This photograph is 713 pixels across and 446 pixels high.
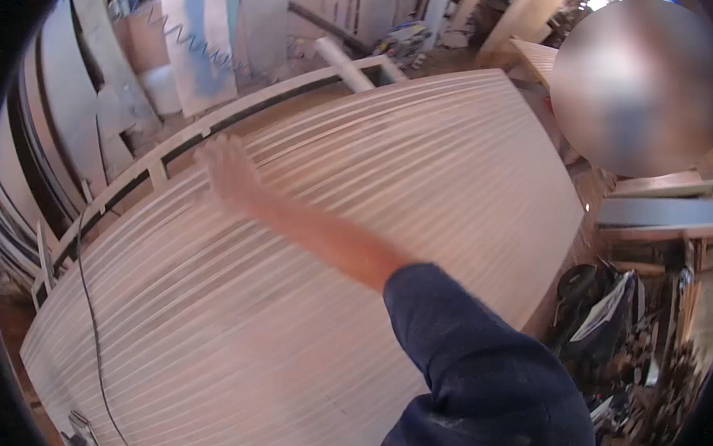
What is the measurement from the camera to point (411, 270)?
27.5 centimetres

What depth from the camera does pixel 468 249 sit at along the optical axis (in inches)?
19.64

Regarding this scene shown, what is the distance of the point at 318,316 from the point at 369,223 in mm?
194

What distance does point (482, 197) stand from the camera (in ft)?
1.769

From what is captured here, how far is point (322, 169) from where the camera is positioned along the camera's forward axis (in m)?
0.456

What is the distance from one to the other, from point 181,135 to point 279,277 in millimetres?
412

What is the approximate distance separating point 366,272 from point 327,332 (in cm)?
13.0

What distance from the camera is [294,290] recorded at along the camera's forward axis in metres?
0.404

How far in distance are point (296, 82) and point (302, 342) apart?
0.607 metres

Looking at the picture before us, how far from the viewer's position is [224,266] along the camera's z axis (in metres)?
0.372

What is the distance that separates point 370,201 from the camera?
47.0cm

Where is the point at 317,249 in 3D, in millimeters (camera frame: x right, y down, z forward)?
(-69, 47, 428)

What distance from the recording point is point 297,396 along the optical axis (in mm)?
359

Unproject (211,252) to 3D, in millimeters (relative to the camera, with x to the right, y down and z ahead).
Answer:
(-246, 49, 363)

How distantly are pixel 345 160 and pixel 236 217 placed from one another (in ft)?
0.757

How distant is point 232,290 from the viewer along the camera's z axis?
373mm

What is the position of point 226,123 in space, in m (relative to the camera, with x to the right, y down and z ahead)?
(-0.321, -0.245, 0.510)
